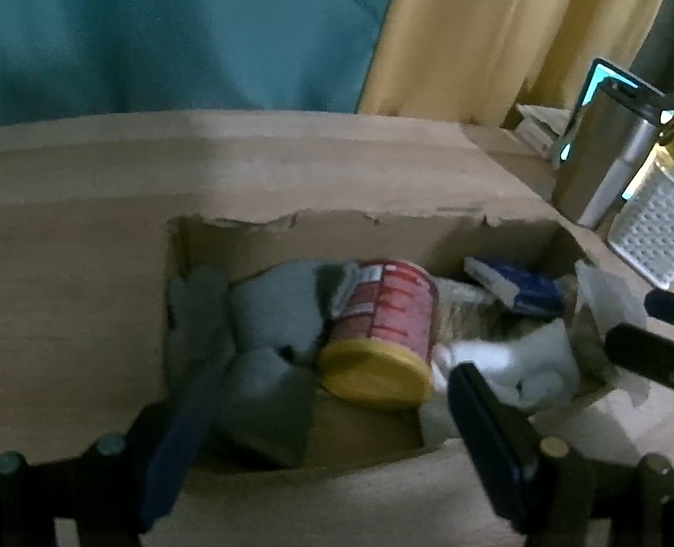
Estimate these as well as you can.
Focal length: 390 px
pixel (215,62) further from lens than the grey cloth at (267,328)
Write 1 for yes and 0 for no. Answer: 1
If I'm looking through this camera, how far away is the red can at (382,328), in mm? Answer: 172 millimetres from the camera.
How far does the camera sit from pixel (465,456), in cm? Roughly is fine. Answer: 19 centimetres.
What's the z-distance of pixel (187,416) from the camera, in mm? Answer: The camera is 89 millimetres from pixel (187,416).
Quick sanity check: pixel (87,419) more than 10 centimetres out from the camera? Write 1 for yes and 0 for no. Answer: 1
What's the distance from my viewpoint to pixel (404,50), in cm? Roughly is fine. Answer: Somewhere near 40 centimetres.
